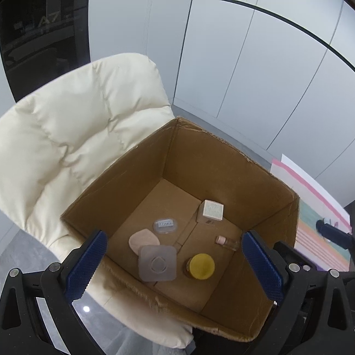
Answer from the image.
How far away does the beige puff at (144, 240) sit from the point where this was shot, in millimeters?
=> The beige puff at (144, 240) sits about 353 millimeters away.
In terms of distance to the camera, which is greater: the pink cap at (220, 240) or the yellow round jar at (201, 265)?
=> The pink cap, I'd say.
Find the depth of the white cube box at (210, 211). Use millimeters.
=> 389 millimeters.
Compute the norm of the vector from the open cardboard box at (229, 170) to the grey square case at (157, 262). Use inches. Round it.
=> It comes to 10 inches.
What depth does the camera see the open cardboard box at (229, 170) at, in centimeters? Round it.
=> 33 centimeters or so.
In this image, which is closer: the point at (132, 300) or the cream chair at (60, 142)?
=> Going with the point at (132, 300).
